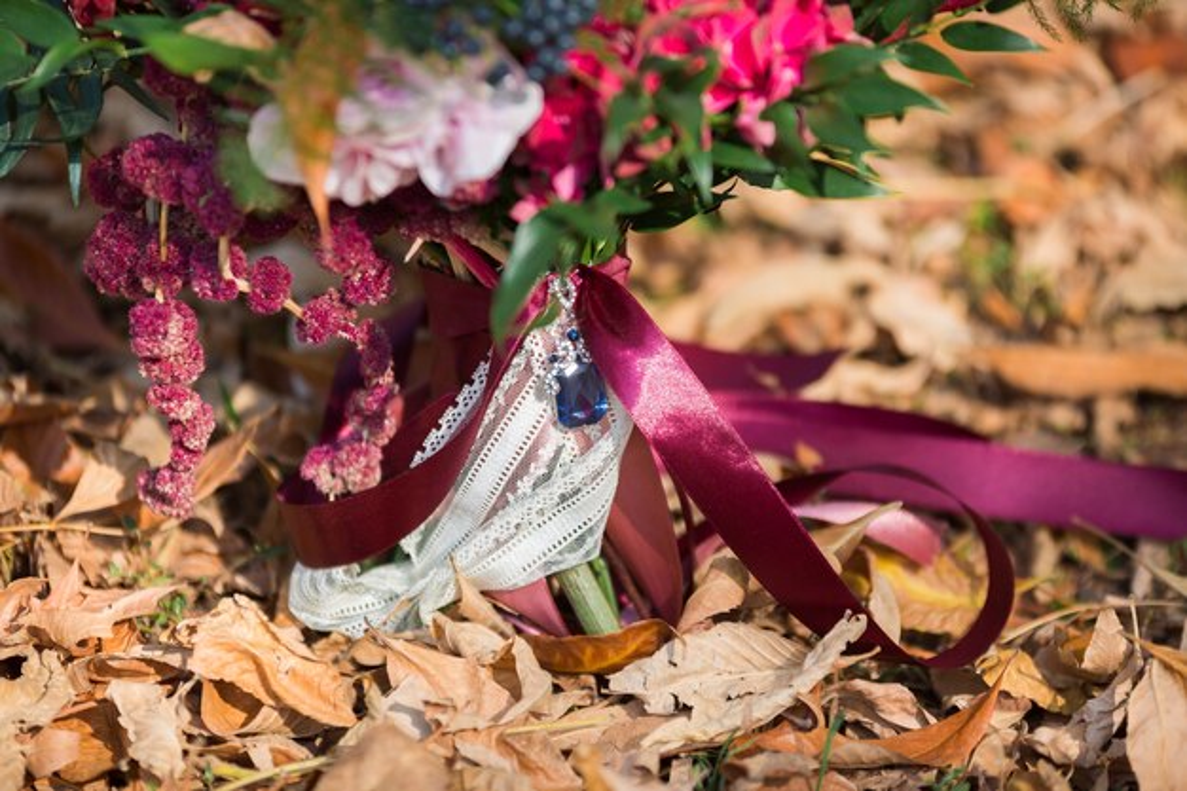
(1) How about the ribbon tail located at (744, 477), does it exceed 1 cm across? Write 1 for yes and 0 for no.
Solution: 1
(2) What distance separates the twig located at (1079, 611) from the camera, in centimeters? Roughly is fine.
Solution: 75 cm
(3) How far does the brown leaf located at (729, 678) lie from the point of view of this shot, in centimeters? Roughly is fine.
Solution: 68 cm
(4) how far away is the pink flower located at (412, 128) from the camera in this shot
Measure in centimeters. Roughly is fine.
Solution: 58 cm
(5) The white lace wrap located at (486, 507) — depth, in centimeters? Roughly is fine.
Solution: 70 cm
